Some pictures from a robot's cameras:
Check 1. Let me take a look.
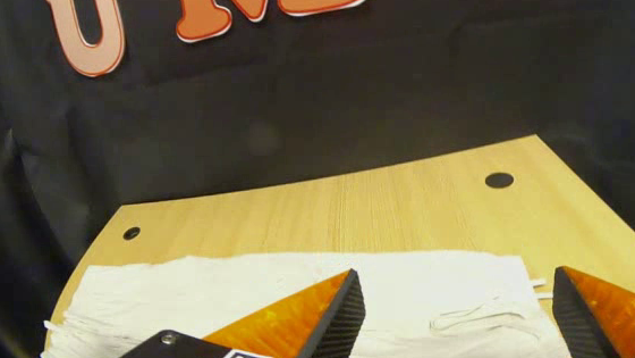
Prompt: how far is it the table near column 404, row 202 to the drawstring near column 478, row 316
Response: 314 mm

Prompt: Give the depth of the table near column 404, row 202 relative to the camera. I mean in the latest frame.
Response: 673 mm

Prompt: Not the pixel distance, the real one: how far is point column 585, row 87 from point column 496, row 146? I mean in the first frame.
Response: 267 mm

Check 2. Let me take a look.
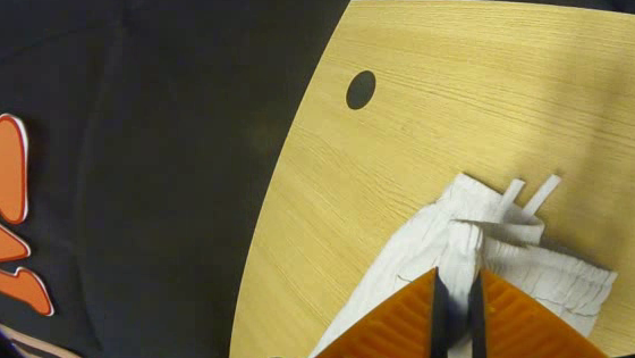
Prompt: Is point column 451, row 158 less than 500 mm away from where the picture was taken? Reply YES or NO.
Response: YES

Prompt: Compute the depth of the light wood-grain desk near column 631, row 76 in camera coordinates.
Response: 180 mm

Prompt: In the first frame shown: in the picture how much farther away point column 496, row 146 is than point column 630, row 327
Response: 670 mm

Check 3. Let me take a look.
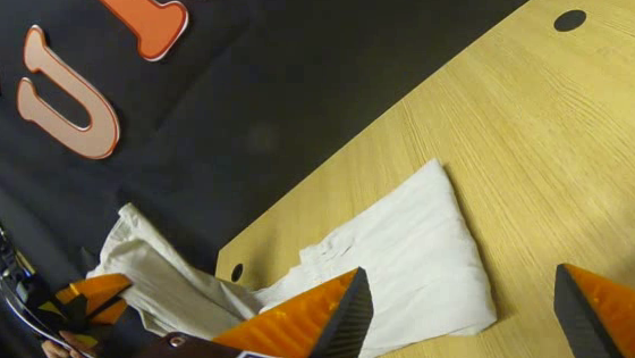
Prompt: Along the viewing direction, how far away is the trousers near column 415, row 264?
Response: 368 mm

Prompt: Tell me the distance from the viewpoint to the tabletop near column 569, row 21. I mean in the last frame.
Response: 391 mm

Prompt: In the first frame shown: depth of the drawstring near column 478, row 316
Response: 401 mm

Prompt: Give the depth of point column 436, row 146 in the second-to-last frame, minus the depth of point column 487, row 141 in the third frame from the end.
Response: -307 mm

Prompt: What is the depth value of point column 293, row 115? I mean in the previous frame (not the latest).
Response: 549 mm

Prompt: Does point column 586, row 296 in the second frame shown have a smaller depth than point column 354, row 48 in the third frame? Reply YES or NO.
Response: YES

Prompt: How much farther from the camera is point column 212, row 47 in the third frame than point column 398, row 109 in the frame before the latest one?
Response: 147 mm

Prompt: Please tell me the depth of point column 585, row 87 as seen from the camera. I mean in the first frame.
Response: 517 mm

